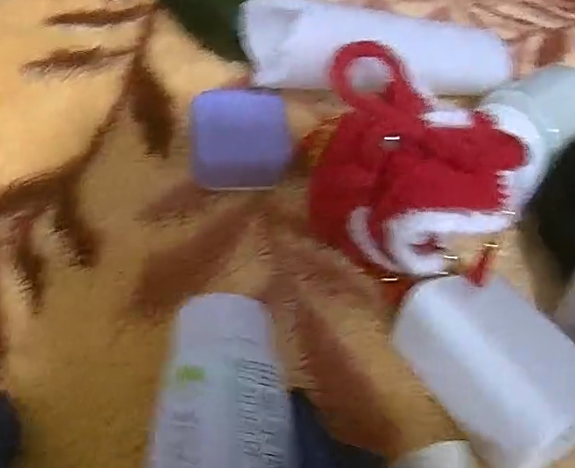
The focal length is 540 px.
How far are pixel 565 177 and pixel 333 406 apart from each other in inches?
4.31

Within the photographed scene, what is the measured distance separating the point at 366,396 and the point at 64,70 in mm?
150

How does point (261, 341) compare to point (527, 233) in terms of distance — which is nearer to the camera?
point (261, 341)

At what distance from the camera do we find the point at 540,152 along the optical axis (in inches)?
6.67

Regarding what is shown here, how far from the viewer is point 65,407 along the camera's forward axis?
0.108 meters

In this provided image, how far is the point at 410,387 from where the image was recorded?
128 millimetres

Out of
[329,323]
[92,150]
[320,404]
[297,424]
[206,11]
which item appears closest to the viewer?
[297,424]

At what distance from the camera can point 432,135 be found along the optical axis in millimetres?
141

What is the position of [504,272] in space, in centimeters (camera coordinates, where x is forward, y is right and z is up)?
(17.0, 7.3, -1.1)

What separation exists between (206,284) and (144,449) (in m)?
0.051

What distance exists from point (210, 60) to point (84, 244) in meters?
0.095

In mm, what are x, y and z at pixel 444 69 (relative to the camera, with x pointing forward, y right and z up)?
(177, 56, 56)

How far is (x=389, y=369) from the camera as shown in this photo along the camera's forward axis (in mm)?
132

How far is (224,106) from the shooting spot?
169 mm

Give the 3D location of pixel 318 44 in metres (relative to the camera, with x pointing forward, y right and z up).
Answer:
(0.151, 0.011, 0.054)

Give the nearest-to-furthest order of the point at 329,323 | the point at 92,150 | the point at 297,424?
the point at 297,424 → the point at 329,323 → the point at 92,150

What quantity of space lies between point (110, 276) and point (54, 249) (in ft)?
0.062

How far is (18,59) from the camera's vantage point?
0.181m

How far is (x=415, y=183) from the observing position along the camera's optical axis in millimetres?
136

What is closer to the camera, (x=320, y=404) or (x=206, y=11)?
(x=320, y=404)

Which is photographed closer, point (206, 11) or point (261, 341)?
point (261, 341)

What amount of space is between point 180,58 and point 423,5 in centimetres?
13.8

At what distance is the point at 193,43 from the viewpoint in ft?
0.673
